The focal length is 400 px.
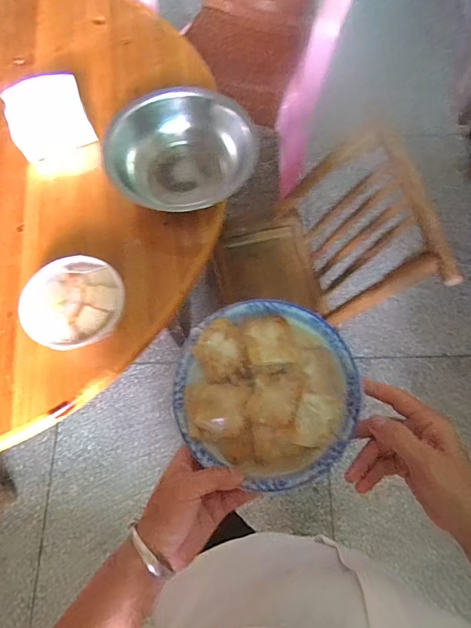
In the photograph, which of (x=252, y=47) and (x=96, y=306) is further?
(x=252, y=47)

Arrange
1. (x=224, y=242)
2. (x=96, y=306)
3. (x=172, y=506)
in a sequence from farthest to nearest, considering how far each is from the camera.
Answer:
(x=224, y=242) > (x=96, y=306) > (x=172, y=506)

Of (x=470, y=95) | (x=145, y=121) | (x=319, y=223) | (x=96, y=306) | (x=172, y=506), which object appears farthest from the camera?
(x=470, y=95)

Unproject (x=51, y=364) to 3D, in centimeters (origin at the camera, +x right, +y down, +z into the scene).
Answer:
(-29.4, 8.1, 64.3)

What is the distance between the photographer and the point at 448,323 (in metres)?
1.306

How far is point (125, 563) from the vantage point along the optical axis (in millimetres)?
318

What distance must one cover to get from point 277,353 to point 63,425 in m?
1.065

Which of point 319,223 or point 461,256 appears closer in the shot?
point 319,223

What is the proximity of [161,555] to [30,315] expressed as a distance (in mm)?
410

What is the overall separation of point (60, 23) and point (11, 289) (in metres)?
0.669

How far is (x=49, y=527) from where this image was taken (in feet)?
3.739

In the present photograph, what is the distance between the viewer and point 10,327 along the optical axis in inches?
26.18

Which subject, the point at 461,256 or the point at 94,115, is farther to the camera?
the point at 461,256

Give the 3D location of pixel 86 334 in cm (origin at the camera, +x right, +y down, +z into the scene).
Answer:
(-22.2, 3.1, 59.8)

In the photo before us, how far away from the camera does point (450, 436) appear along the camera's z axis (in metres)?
0.332

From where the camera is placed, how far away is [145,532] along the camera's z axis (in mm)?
328

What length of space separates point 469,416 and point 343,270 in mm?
698

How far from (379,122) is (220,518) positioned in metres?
0.763

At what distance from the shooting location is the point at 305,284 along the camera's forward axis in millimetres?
1034

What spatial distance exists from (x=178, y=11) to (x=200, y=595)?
2.265m

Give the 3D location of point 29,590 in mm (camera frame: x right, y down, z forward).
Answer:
(-556, 746, 1086)

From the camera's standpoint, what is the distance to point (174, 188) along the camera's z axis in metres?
0.765

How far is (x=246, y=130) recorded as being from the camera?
71.3 centimetres
